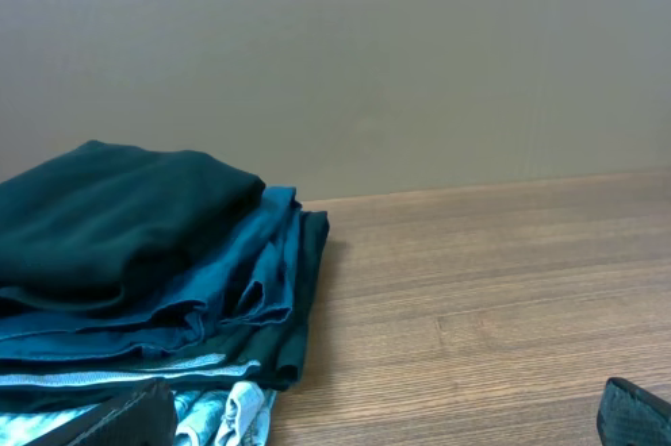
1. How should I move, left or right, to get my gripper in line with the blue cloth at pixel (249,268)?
From what I can see, left.
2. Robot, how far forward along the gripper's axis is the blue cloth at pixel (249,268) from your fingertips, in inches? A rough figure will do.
Around 8 in forward.
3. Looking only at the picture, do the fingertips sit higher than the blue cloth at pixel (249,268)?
No.
